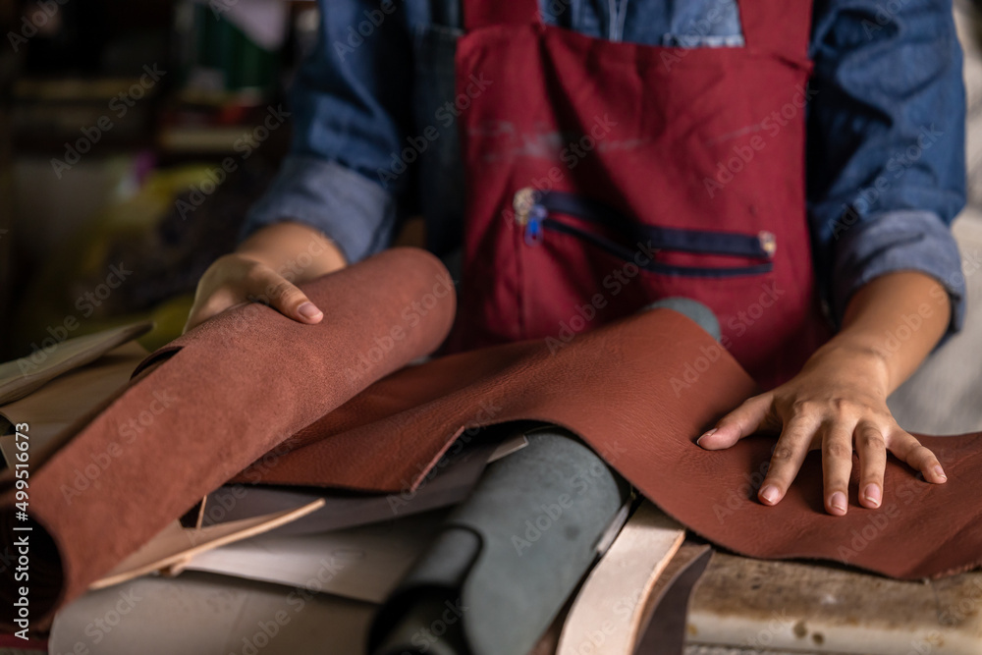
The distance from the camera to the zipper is 105.1 centimeters.
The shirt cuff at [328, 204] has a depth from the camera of 112.3 centimeters.
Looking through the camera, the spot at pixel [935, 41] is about 105.8 centimeters away.
